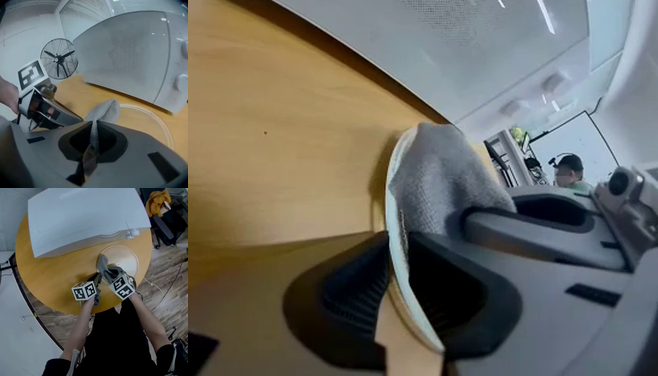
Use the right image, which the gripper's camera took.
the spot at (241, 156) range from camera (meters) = 0.06
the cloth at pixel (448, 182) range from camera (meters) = 0.14
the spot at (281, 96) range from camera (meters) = 0.09
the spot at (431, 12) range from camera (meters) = 0.11
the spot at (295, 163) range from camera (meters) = 0.09
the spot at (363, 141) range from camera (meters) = 0.14
